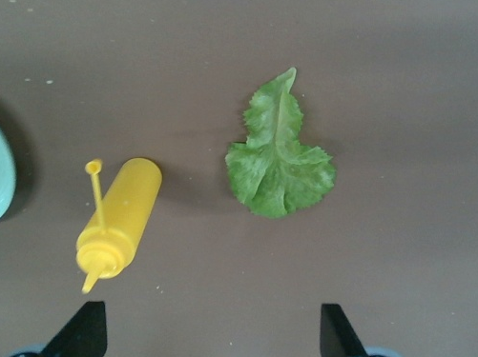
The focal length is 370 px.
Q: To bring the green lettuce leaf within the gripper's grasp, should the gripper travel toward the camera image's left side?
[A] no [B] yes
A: A
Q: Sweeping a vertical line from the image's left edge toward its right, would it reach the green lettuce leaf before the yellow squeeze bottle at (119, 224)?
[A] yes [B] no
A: B
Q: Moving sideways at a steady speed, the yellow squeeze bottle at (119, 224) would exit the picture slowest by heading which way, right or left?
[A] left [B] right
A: B
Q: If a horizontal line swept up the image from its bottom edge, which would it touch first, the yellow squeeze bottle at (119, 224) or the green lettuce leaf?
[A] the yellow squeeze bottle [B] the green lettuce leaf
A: A
